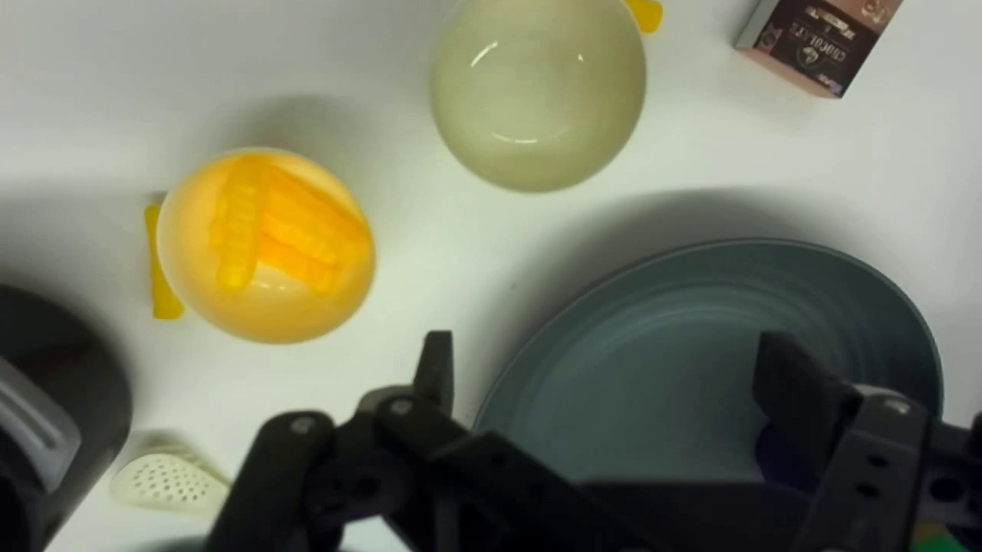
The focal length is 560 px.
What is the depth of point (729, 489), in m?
0.09
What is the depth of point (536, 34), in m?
0.23
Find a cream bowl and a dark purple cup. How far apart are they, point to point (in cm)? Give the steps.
Cream bowl: at (536, 99), depth ≈ 24.3 cm
Dark purple cup: at (778, 461), depth ≈ 29.8 cm
Gap in the image plane ≈ 21.9 cm
Depth gap = 29.8 − 24.3 = 5.5 cm
Total distance = √(gap in the image plane² + depth gap²) = √(21.9² + 5.5²) = 22.6 cm
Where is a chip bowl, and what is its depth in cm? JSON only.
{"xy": [265, 316], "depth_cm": 24.0}
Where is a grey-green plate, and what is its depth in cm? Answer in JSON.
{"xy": [653, 337], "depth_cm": 29.1}
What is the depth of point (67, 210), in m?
0.24
